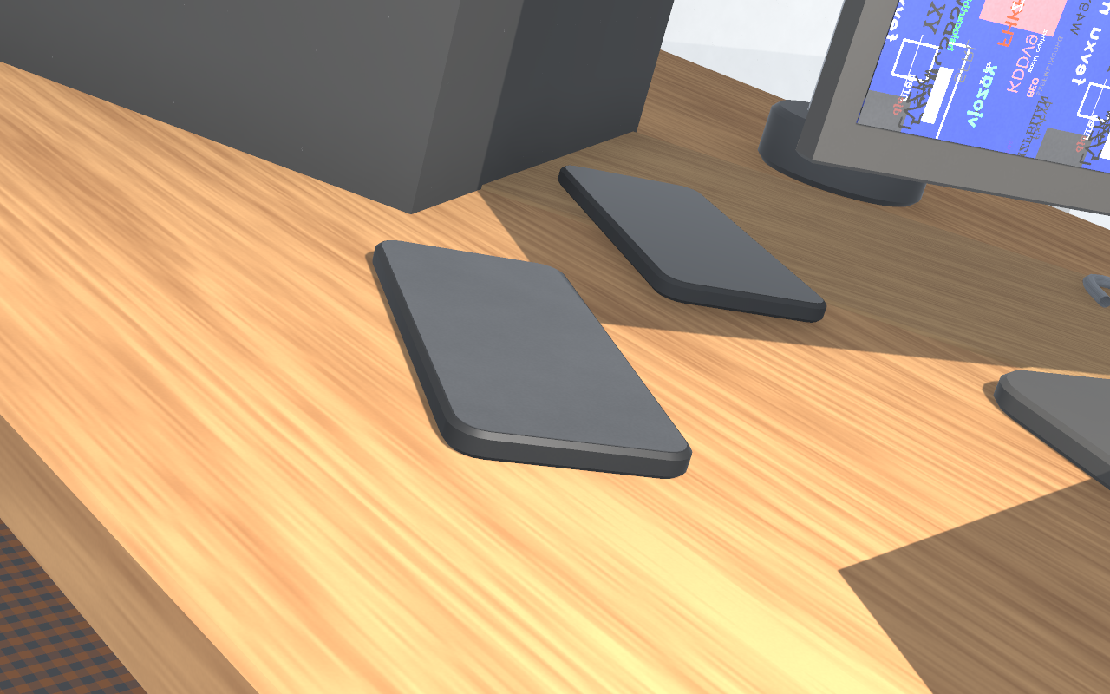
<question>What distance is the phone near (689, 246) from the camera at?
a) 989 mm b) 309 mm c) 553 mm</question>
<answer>c) 553 mm</answer>
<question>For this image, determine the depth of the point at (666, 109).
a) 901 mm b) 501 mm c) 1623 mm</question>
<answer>a) 901 mm</answer>
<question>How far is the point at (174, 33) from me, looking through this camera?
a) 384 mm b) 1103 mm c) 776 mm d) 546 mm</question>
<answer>d) 546 mm</answer>
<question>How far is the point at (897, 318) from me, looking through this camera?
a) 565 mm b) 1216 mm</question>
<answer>a) 565 mm</answer>
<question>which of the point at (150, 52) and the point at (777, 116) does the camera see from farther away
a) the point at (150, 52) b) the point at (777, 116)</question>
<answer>b) the point at (777, 116)</answer>
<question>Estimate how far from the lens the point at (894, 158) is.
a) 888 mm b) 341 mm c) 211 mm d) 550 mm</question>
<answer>b) 341 mm</answer>
